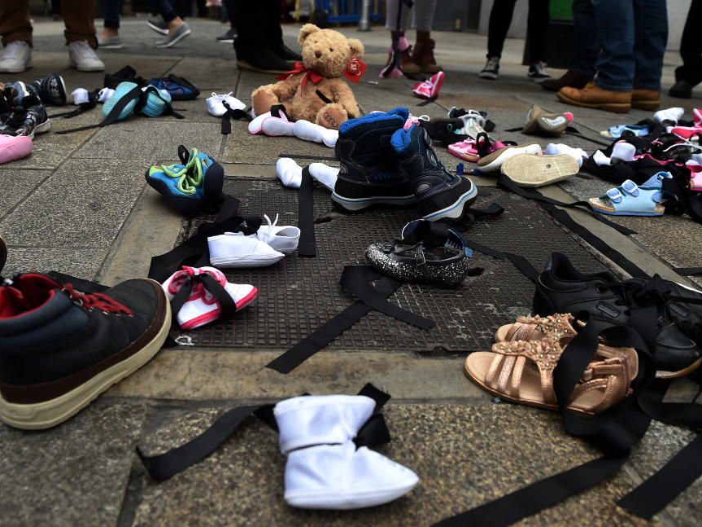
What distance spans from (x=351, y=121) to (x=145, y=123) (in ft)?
6.51

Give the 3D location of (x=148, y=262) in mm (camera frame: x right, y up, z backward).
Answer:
(-751, 3, -1937)

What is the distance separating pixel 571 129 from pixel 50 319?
418cm

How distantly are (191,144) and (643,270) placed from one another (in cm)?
264

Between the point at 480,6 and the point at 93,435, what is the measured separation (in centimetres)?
1686

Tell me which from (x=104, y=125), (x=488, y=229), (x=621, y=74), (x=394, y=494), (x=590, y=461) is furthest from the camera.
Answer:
(x=621, y=74)

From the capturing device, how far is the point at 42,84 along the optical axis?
397cm

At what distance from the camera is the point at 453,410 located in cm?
138

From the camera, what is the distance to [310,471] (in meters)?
1.06

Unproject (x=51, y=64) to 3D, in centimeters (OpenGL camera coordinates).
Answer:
(-332, 220, -577)

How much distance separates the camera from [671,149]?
3.25m

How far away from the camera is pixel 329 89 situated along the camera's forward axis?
3.84m

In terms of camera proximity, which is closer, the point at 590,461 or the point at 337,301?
the point at 590,461

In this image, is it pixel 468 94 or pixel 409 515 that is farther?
pixel 468 94

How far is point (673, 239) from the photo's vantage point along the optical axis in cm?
254

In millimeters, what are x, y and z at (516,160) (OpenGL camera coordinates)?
(958, 597, -3067)

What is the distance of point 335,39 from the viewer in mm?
3698

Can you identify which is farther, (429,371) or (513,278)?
(513,278)

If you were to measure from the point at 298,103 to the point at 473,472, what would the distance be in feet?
10.3

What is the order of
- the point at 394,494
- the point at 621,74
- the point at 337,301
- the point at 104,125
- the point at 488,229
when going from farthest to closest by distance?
the point at 621,74
the point at 104,125
the point at 488,229
the point at 337,301
the point at 394,494

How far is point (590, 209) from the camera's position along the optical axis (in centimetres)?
280

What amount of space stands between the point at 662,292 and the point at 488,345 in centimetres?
53

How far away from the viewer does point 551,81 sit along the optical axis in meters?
6.23
